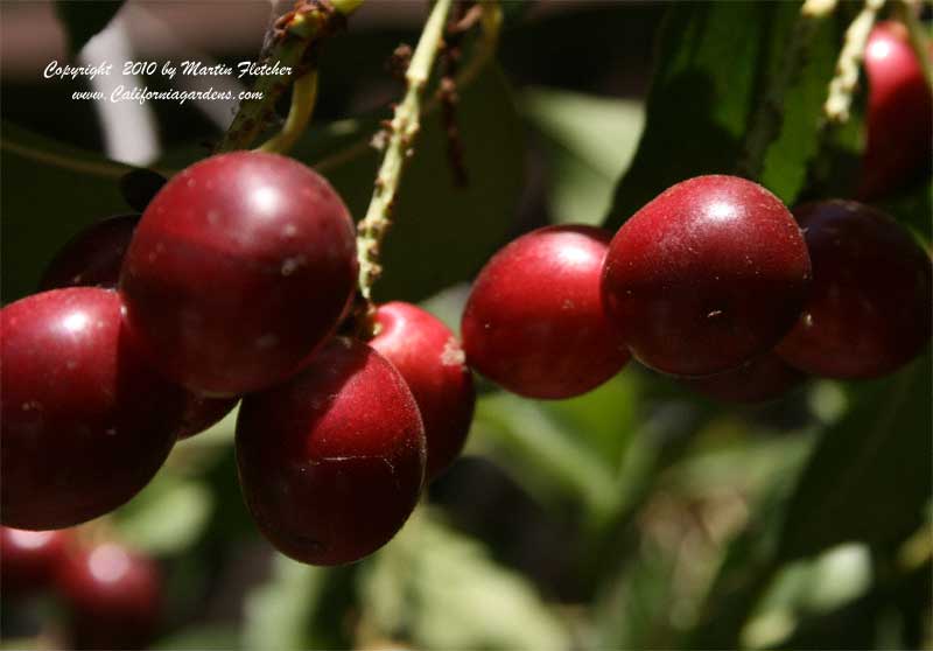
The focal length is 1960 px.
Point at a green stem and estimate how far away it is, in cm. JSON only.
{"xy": [295, 114], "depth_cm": 17.2}
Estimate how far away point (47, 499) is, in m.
0.150
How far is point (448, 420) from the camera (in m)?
0.172
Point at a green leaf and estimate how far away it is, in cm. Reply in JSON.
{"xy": [430, 189], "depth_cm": 21.5}
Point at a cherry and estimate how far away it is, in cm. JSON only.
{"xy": [239, 271], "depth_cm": 14.5}
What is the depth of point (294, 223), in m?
0.145
